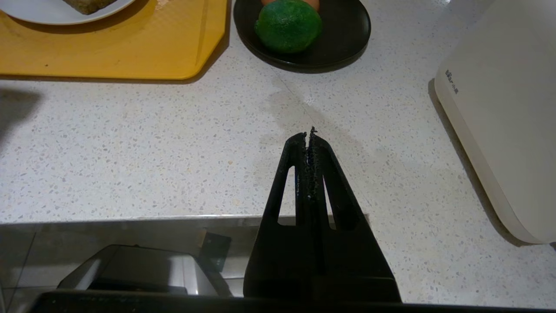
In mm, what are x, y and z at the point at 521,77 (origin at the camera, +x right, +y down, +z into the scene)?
(219, -73, 249)

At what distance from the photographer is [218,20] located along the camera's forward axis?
362 mm

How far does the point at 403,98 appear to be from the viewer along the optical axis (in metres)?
0.365

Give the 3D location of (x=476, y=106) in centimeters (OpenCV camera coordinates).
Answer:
(21.2, -5.6, 29.6)

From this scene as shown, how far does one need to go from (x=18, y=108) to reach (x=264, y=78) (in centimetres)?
28.2

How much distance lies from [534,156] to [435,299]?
157 millimetres

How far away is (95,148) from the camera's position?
299mm

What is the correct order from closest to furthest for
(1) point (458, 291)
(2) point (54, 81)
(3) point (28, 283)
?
(1) point (458, 291) → (2) point (54, 81) → (3) point (28, 283)

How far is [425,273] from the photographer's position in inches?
10.65

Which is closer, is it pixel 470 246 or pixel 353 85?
pixel 470 246

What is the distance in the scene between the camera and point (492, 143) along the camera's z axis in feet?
0.928

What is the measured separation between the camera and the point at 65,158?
11.44 inches

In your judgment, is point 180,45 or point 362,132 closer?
point 362,132

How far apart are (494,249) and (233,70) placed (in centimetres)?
36.0

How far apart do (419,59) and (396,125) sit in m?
0.127

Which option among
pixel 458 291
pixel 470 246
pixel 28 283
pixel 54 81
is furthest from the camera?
pixel 28 283

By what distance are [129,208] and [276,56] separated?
0.813 feet

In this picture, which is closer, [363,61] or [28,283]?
[363,61]

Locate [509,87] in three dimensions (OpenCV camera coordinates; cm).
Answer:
(21.7, -6.7, 26.0)

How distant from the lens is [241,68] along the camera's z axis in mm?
364

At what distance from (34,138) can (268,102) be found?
257 mm

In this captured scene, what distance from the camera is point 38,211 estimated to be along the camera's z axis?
0.872 feet

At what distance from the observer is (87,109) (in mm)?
319
